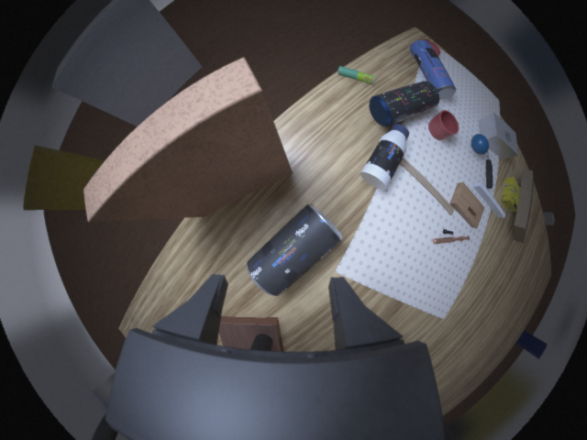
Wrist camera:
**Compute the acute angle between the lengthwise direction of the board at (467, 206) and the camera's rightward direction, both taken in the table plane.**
Roughly 33°.

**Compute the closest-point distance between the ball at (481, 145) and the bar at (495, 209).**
Roughly 5.9 cm.

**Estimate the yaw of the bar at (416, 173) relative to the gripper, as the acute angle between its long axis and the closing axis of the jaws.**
Roughly 36°.

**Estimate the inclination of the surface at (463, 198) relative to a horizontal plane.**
Roughly 1°.

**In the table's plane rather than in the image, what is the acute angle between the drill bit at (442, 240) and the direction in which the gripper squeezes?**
Roughly 1°.

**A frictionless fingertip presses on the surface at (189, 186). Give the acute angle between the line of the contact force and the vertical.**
Roughly 90°.

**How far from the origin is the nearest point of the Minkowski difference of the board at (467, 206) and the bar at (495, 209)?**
Roughly 2.4 cm.

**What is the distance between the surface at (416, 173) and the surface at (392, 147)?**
Roughly 7.9 cm.

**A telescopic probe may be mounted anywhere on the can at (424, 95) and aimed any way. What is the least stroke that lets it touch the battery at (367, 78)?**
Roughly 3.7 cm.

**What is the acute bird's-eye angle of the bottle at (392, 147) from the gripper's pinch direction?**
Roughly 57°.

